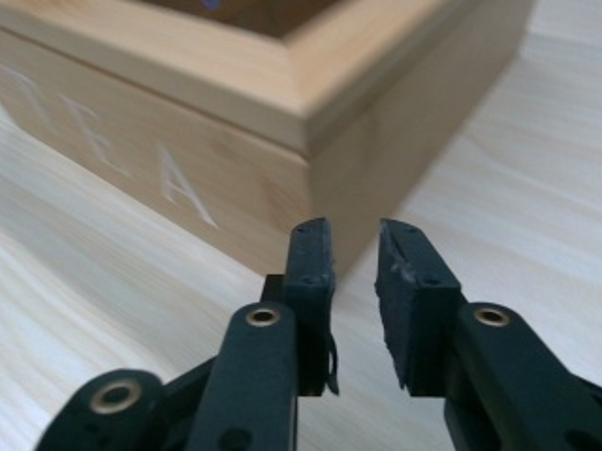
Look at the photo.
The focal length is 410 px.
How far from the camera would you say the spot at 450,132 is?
20.4 cm
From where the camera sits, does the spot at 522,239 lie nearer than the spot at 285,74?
no
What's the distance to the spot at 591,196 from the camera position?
18.0 cm
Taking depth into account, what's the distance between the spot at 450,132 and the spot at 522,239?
6.7 cm
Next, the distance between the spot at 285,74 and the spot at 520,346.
7.7 cm
